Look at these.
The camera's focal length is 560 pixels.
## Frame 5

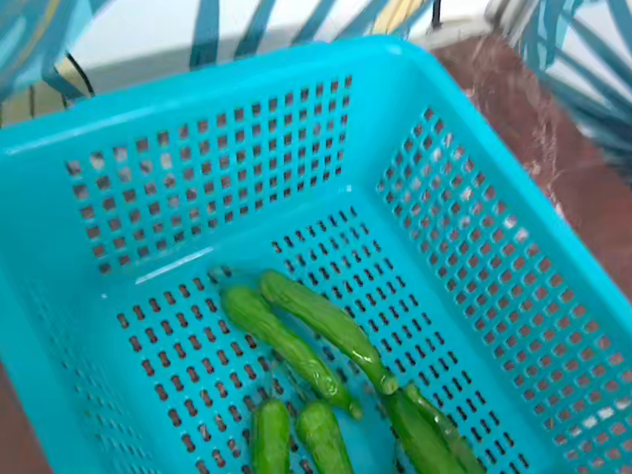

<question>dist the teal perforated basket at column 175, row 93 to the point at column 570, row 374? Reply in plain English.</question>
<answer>It's about 265 millimetres.</answer>
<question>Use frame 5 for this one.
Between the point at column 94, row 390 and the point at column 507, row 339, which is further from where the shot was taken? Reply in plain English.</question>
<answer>The farther one is the point at column 507, row 339.</answer>
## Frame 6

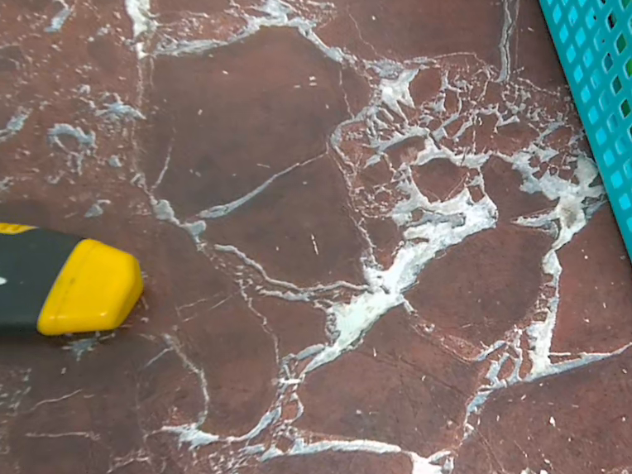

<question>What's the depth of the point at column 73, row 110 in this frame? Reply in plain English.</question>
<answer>Close to 248 millimetres.</answer>
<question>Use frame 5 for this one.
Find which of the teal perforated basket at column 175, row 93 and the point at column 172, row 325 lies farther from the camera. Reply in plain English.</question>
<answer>the point at column 172, row 325</answer>
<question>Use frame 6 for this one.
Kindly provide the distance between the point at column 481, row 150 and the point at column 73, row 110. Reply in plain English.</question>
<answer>They're about 177 millimetres apart.</answer>
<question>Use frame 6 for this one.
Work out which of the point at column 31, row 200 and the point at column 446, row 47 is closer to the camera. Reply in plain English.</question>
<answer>The point at column 31, row 200.</answer>
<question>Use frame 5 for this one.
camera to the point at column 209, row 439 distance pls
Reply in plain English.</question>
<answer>Close to 316 millimetres.</answer>
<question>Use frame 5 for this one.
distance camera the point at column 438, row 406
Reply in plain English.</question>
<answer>Around 351 millimetres.</answer>
